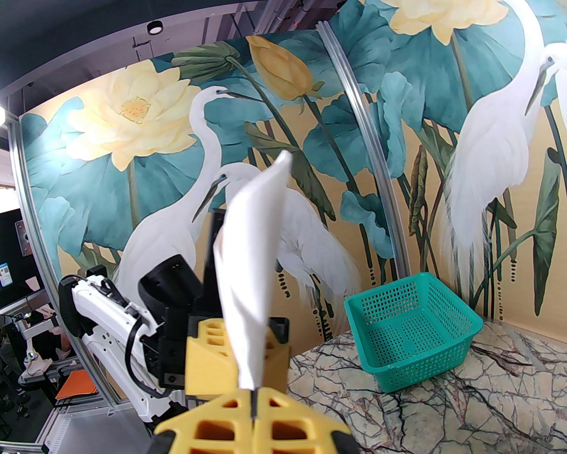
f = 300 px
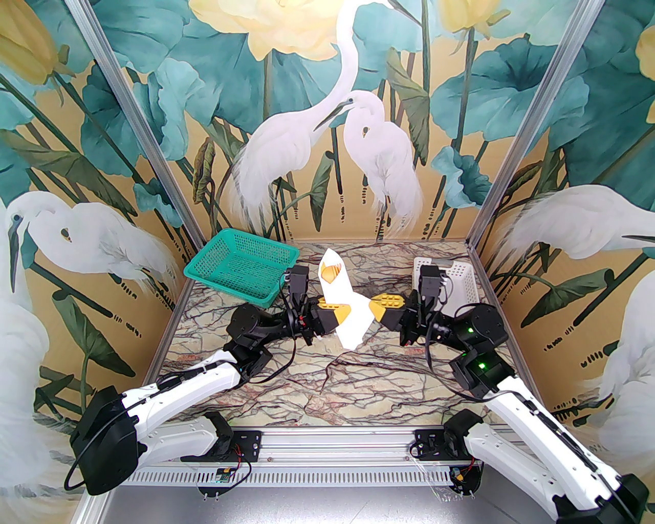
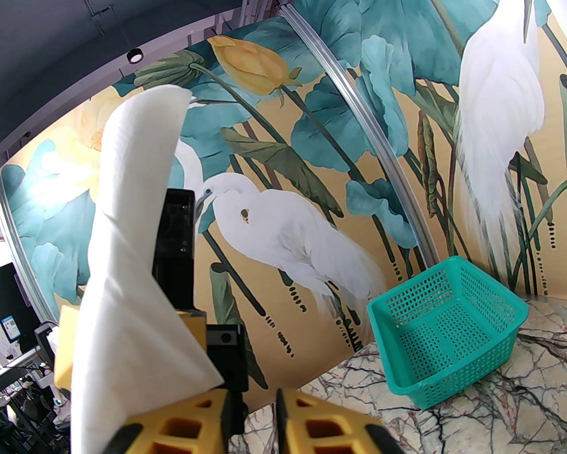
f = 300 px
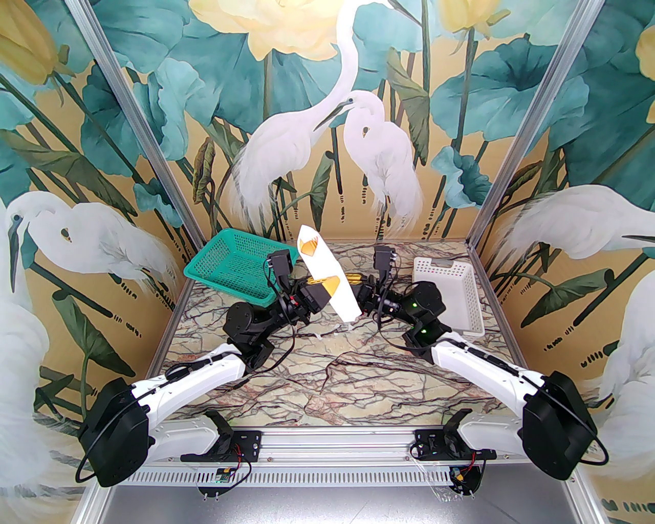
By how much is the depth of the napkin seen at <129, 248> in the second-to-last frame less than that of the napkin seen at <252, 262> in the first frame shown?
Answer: 5.7 cm
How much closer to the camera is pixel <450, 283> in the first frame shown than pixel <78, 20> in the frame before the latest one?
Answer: 116.4 cm
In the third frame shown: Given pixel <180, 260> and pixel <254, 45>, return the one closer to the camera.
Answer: pixel <180, 260>
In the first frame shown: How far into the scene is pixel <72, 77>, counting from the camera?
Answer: around 294.8 cm
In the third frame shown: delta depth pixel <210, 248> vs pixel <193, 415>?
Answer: around 62.7 cm
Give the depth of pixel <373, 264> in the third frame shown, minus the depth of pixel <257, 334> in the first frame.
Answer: 61.6 cm
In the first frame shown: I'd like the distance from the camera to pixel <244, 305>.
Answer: around 13.0 cm
